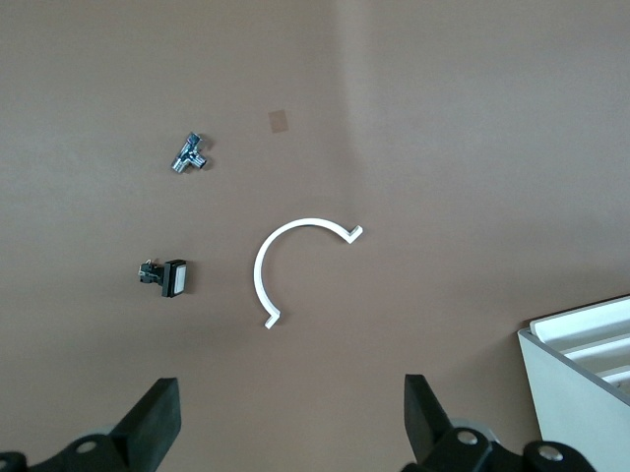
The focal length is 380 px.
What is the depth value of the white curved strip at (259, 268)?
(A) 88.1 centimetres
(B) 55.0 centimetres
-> B
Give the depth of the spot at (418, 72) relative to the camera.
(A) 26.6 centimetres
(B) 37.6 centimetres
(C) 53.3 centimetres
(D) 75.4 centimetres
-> C
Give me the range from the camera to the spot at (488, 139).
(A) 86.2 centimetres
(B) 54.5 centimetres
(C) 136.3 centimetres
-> B
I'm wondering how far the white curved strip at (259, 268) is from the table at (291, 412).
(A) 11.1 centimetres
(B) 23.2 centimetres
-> B
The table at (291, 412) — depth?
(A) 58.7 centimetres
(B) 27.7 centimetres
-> A
